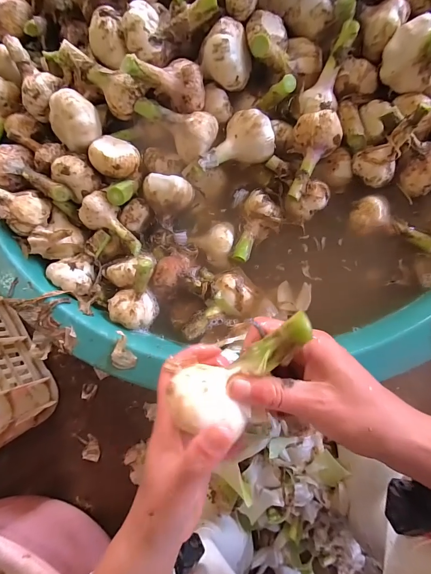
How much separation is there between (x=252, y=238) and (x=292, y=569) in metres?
0.50

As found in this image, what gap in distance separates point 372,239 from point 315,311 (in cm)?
10.5

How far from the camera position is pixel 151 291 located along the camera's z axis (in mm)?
373

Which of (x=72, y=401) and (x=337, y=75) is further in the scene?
(x=72, y=401)

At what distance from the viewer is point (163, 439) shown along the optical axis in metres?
0.22

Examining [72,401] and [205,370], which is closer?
[205,370]

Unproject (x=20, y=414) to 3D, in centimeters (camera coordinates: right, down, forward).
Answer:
(-28.4, 18.6, 45.1)

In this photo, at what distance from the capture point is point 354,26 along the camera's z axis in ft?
1.10

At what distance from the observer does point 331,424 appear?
0.20 m

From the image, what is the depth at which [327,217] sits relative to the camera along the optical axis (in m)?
0.37

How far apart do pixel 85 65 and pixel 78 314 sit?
27.8cm

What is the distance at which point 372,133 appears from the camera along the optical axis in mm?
370

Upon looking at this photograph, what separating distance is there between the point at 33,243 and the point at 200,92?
0.847 ft

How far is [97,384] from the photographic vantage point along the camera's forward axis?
1.788ft

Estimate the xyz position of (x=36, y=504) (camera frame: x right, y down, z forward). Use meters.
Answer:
(-0.271, 0.329, 0.466)

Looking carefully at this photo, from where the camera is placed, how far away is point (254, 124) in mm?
346

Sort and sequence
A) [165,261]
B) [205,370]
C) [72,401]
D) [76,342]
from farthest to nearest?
1. [72,401]
2. [165,261]
3. [76,342]
4. [205,370]

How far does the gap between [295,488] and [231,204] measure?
36.3 centimetres

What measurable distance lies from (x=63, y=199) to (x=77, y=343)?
0.17 metres

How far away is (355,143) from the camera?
35.1 centimetres

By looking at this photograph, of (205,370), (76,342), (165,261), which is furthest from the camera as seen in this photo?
(165,261)

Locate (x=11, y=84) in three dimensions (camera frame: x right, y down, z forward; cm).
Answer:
(-25.3, -25.2, 38.3)
